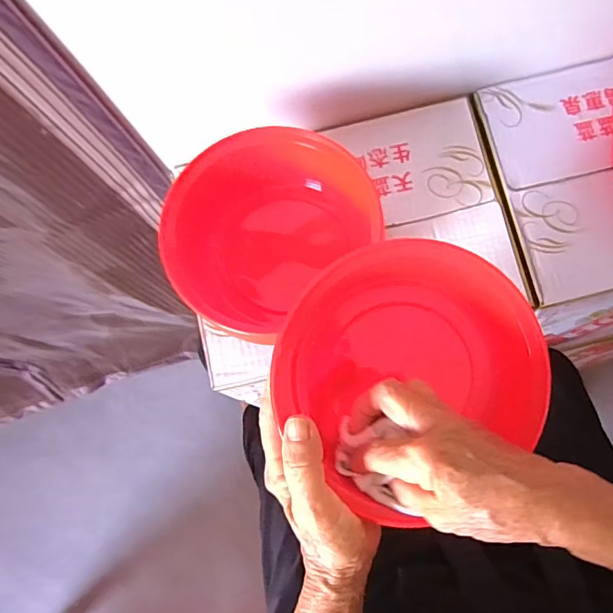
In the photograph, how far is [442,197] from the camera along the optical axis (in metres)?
0.470

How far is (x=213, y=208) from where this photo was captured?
447 mm

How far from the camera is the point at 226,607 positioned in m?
0.920

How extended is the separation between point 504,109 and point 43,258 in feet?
1.749

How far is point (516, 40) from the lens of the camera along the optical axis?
18.80 inches

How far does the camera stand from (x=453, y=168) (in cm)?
47.6

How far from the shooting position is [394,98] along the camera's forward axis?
19.50 inches

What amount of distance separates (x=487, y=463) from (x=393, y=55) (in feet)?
1.438

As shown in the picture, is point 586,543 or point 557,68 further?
point 557,68

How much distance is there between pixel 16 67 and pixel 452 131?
0.344m

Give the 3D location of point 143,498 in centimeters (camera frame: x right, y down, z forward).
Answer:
(-32.0, 40.3, 103.8)

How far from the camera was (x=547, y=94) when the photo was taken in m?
0.476

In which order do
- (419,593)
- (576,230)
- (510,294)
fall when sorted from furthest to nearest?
(576,230), (419,593), (510,294)

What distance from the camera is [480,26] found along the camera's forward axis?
485 mm

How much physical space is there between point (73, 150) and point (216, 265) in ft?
0.522

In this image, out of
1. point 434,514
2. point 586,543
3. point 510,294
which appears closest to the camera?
point 586,543

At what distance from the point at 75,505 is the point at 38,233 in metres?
0.718

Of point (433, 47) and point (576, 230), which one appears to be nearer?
point (576, 230)

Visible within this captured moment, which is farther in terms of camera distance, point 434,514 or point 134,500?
point 134,500

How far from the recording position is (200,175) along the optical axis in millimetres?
438

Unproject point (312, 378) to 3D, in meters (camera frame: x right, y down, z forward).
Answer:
(0.007, 0.051, 0.329)

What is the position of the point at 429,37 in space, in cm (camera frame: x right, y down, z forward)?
(12.7, -25.3, 50.8)

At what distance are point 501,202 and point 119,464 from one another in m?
0.939
